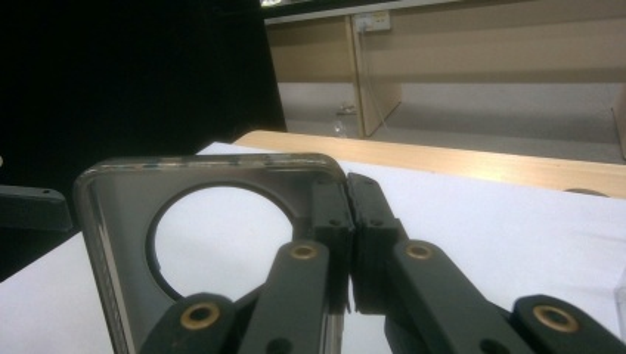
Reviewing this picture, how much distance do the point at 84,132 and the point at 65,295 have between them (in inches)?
29.48

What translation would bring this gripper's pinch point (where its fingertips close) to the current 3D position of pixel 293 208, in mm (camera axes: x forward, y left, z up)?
(14, 17, -6)

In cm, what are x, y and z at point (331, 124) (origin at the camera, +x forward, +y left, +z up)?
(211.9, -12.2, 34.8)

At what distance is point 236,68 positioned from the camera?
1.425 metres

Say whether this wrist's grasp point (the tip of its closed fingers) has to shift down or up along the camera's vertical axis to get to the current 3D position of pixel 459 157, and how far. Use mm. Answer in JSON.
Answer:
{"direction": "up", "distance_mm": 34}

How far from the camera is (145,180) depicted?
0.410 feet

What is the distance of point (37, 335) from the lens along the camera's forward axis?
296mm

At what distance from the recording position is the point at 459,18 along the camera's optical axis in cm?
134.9

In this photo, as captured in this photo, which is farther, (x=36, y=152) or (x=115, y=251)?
(x=36, y=152)

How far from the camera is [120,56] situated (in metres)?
1.042

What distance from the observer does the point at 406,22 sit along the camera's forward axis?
145.2 centimetres

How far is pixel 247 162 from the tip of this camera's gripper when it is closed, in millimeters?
35

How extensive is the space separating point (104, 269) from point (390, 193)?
0.298m

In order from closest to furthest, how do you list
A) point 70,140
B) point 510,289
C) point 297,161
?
point 297,161 < point 510,289 < point 70,140

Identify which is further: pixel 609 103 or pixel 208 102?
pixel 609 103

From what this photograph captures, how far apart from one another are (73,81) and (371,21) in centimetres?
123.0

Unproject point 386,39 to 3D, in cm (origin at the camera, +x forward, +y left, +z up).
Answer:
(153.9, -35.2, 66.6)

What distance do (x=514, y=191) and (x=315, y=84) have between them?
166.9 centimetres

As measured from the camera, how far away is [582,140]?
4.881 feet

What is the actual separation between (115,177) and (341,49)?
1.712m

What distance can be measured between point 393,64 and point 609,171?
1.370m

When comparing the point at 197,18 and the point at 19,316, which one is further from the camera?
the point at 197,18

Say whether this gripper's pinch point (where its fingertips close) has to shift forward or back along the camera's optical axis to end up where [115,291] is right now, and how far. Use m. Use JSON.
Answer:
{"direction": "forward", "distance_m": 0.029}

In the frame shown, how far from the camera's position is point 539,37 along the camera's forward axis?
4.143 feet

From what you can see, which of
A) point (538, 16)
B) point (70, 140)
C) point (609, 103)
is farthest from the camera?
point (609, 103)

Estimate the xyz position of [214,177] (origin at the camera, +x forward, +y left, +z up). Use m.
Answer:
(0.122, 0.037, 0.000)

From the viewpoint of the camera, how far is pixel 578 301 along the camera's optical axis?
0.743 ft
